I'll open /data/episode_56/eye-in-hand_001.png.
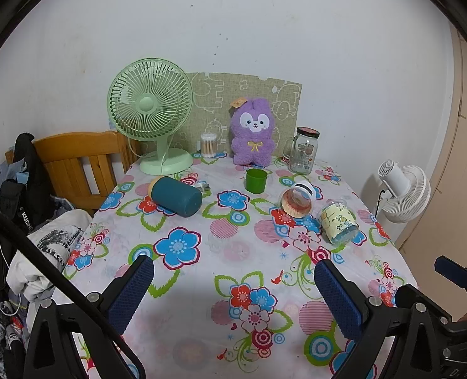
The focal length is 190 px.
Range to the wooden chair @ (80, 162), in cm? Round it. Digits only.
63

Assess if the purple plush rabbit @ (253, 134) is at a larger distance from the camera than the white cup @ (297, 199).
yes

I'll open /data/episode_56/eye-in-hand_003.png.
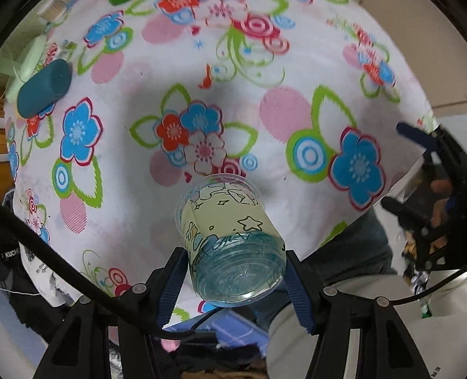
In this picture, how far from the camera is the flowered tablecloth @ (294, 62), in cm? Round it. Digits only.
18

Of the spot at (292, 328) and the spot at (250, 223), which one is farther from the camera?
spot at (292, 328)

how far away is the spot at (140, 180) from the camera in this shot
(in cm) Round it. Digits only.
19

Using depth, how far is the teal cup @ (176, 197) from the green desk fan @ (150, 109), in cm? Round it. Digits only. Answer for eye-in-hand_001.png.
22

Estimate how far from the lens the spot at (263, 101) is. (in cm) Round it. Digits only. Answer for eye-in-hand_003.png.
18

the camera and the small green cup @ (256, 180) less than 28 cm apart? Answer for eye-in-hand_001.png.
no

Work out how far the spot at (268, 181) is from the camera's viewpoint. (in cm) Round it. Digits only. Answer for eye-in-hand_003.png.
19

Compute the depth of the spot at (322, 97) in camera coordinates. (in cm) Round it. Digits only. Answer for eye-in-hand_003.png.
18

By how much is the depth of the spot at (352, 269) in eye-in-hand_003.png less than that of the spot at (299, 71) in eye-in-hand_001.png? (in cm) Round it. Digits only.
22

